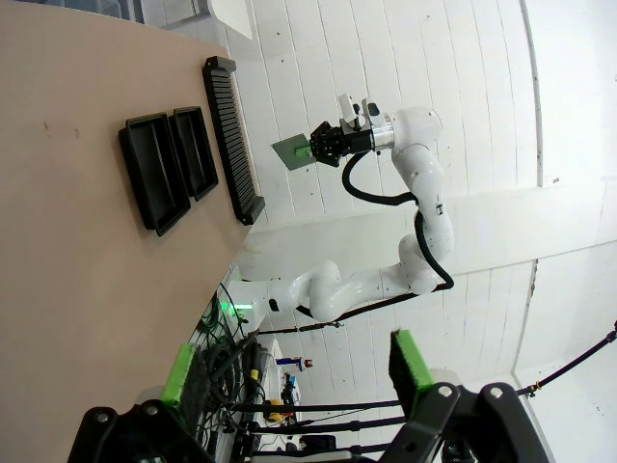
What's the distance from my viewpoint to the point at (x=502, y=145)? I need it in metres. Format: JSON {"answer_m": 1.94}
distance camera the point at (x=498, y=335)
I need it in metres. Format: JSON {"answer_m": 2.48}
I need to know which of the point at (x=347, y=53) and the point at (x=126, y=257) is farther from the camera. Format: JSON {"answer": "point at (x=347, y=53)"}
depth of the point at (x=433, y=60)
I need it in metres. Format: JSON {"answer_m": 1.80}
